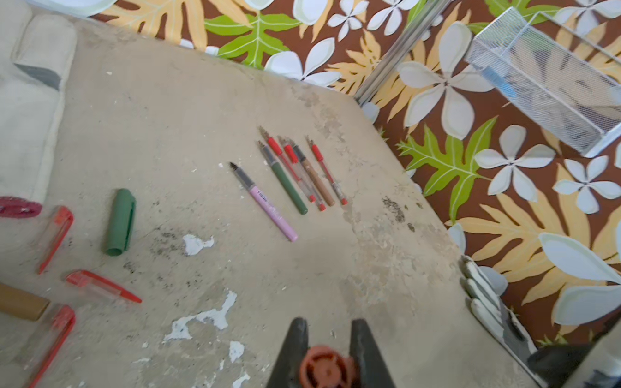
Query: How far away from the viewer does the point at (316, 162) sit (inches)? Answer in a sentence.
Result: The point at (316, 162) sits 20.6 in from the camera.
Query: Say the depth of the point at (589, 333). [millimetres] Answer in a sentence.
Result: The point at (589, 333) lies at roughly 570 mm from the camera.
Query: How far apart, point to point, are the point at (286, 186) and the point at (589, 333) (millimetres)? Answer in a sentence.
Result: Measured in 3D, the distance from the point at (286, 186) to the point at (589, 333) is 619 mm.
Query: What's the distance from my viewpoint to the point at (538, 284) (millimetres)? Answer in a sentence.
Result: The estimated depth of the point at (538, 284) from the camera is 623 mm.
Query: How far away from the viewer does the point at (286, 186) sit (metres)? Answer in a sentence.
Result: The point at (286, 186) sits 0.433 m from the camera.
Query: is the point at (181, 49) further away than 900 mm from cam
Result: no
